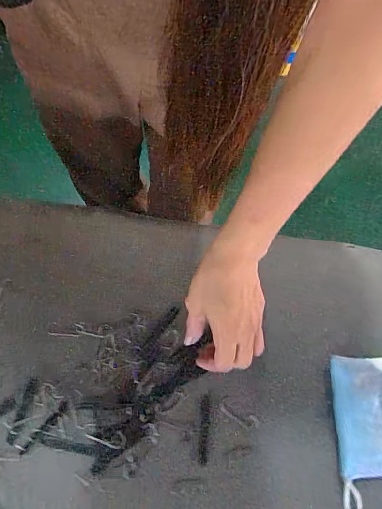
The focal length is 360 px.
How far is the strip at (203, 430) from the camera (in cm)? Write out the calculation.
Edge pixels: (206, 393), (202, 466)
Physical size ≈ 7.8 cm
Size in the image = √((206 − 202)² + (466 − 393)²) = 73 px
Depth = focal length × physical size / size in the image = 360 × 7.8 / 73 = 38.5 cm
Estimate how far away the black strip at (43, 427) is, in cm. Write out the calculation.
Edge pixels: (68, 402), (20, 455)
Physical size ≈ 7.6 cm
Size in the image = √((68 − 20)² + (455 − 402)²) = 72 px
Depth = focal length × physical size / size in the image = 360 × 7.6 / 72 = 38.0 cm
